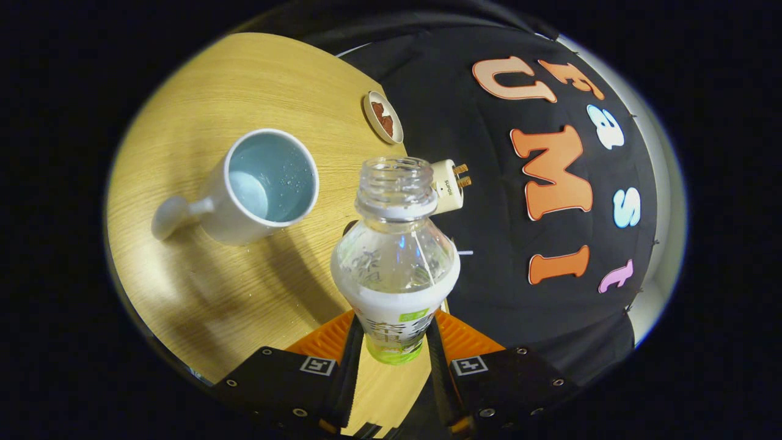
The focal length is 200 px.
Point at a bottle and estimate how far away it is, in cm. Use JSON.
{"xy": [394, 257], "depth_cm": 7.8}
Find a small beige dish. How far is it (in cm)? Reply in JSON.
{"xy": [373, 96], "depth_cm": 48.4}
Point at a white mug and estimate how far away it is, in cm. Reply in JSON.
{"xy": [259, 190], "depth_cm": 16.8}
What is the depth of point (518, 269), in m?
0.66
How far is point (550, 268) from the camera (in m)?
0.60
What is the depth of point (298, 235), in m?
0.23
